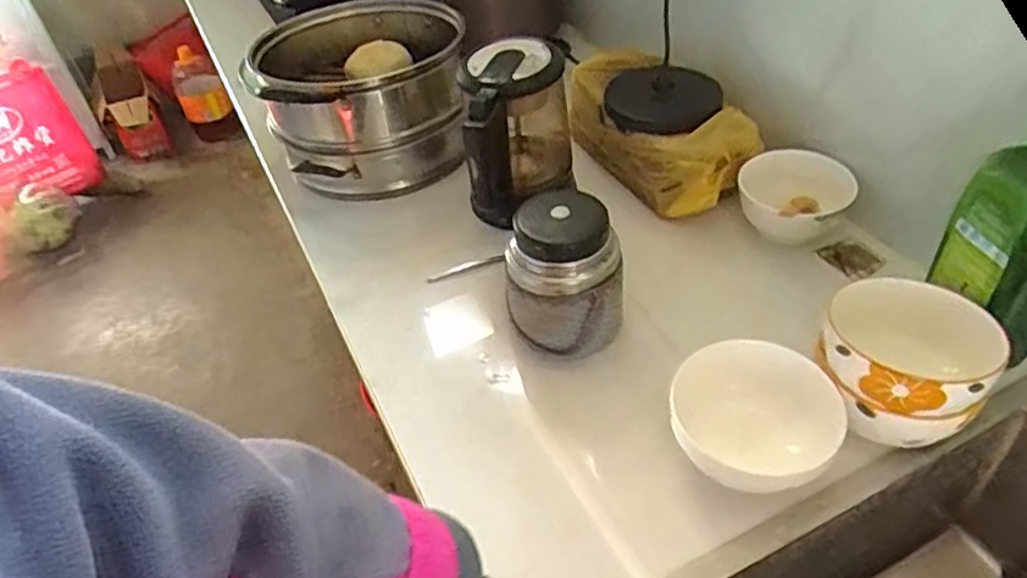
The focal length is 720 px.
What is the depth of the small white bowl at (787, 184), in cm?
81.1
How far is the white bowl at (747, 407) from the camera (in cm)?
60.9
